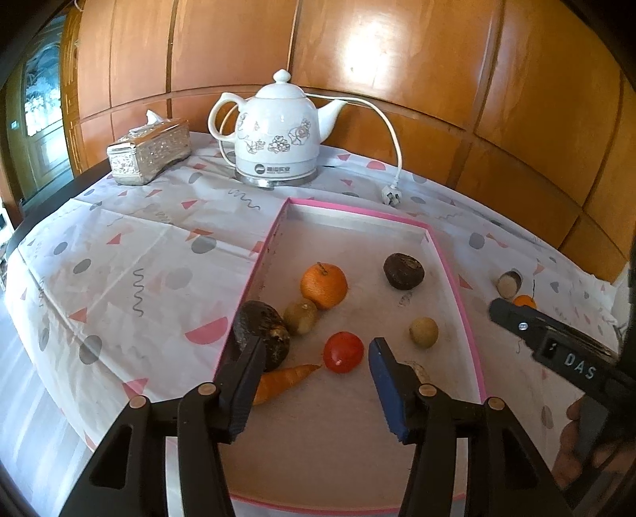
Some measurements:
depth at the point at (477, 96)	293 mm
depth of the point at (327, 124)	347 mm
Euclidean distance the point at (373, 193) to the point at (160, 347)	381 mm
